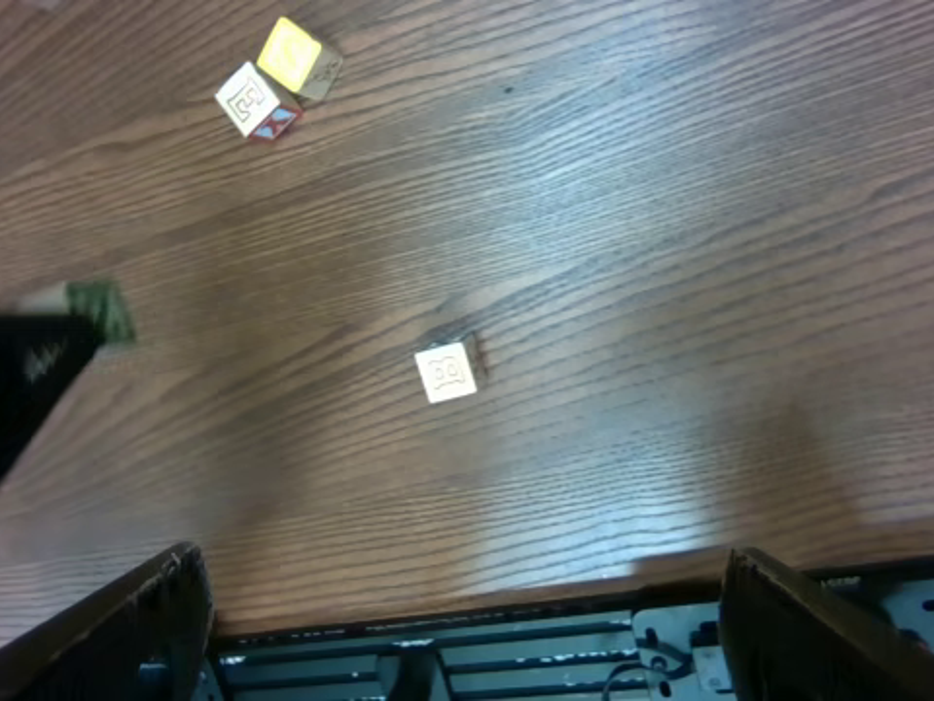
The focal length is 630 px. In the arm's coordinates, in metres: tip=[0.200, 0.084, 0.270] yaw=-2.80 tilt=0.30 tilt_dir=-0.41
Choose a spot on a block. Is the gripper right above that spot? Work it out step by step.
Block: at (300, 61)
Where the gripper would land: (573, 304)
Gap right in the image ≈ -0.150 m
Gap up in the image ≈ 0.131 m
Image right, in the arm's axes = (cos(yaw), sin(yaw)) = (cos(-2.80), sin(-2.80)) = (-0.942, -0.335)
Image up, in the arm's axes = (-sin(yaw), cos(yaw)) = (0.335, -0.942)
Move = gap right × image right + gap up × image up = -0.150 × (-0.942, -0.335) + 0.131 × (0.335, -0.942) = (0.185, -0.073) m
New position = tip + move = (0.200, 0.084) + (0.185, -0.073) = (0.385, 0.011) m
Distance to move = √(0.185² + (-0.073)²) = 0.199 m
Lined up (within 0.02 m)? 0.199 ≥ 0.02, so no
